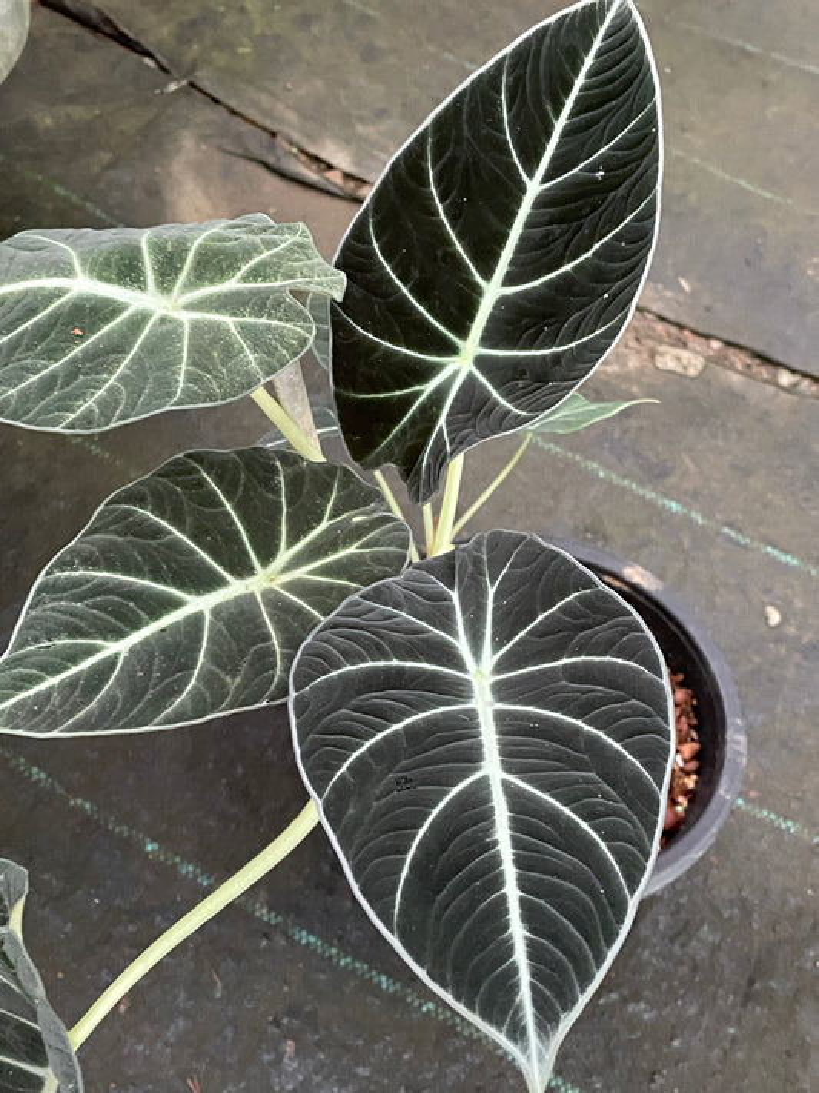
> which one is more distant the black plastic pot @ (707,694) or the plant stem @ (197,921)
The black plastic pot.
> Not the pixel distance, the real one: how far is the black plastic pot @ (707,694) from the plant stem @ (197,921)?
8.8 inches.
